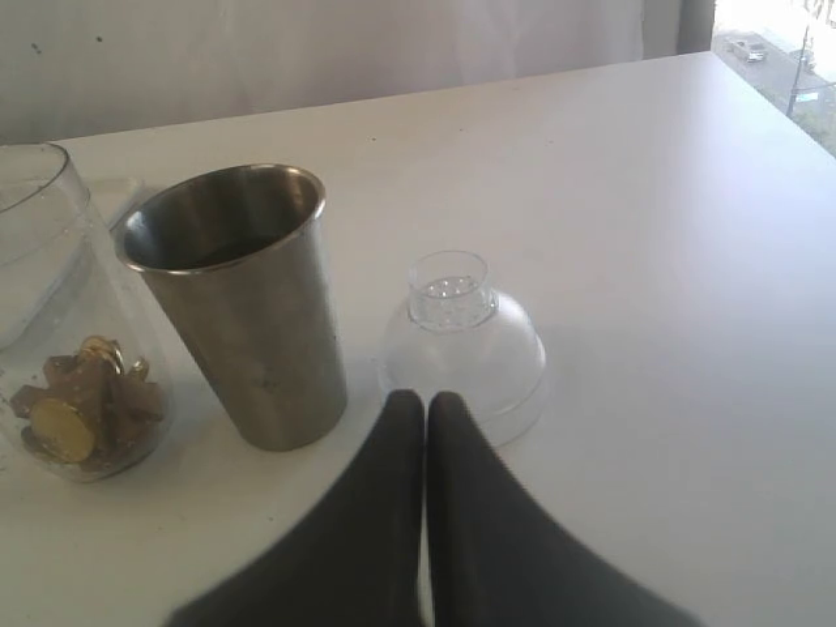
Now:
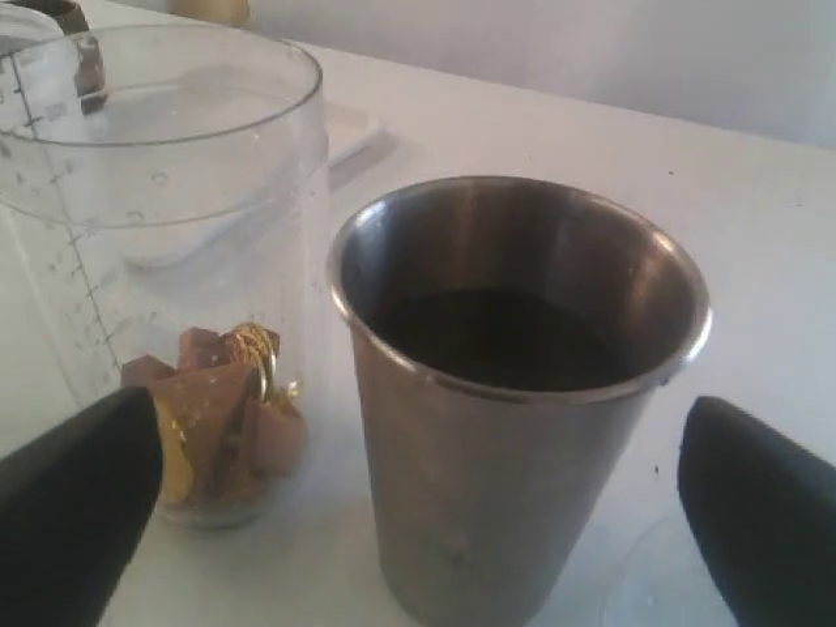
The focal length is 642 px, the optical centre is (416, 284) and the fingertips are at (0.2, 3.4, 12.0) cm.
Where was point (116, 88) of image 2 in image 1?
out of view
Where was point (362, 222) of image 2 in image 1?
[130, 225]
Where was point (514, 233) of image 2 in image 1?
[223, 204]
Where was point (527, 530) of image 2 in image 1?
[292, 345]
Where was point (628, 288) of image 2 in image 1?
[293, 204]
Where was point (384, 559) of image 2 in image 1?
[240, 428]
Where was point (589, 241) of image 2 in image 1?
[262, 191]
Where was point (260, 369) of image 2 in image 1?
[111, 360]
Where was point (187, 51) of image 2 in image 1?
out of view
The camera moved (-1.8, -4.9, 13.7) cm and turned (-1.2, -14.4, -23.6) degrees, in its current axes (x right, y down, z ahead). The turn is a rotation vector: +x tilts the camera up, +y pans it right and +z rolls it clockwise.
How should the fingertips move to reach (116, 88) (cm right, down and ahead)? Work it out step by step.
Match in image 1: out of view, so can't triangulate
Estimated depth: about 20.9 cm
Right of the camera: about -9.6 cm
Down from the camera: about -6.3 cm
From the fingertips = (right, down, depth) - fingertips = (-9.6, -6.3, 20.9) - (0.2, 3.4, 12.0) = (-9.8, -9.7, 8.9) cm
Would the fingertips close on that exact spot? no
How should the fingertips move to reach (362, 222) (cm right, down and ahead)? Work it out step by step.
Match in image 1: (130, 225)
Lens distortion: small
Without the rotation = (130, 225) rotated by (1.2, 14.4, 23.6) degrees = (348, 145)
Disparity in y = 145 - 222 = -77 px
Pixels from centre = 145 - 284 = -139 px
Depth = (focal length * move down - pixels from centre * move ahead) / disparity = (642 * (-4.9) - (-139) * 13.7) / (-77) = (-3145.8 - (-1904.3)) / (-77) = -1241.5 / (-77) = 16.1 cm
Right of the camera = (x - centre x) * depth / focal length = (362 - 416) * 16.1 / 642 = -1.4 cm
Down from the camera = (y - centre y) * depth / focal length = (222 - 284) * 16.1 / 642 = -1.6 cm
From the fingertips = (right, down, depth) - fingertips = (-1.4, -1.6, 16.1) - (0.2, 3.4, 12.0) = (-1.6, -5.0, 4.1) cm
Would the fingertips close on that exact spot? no
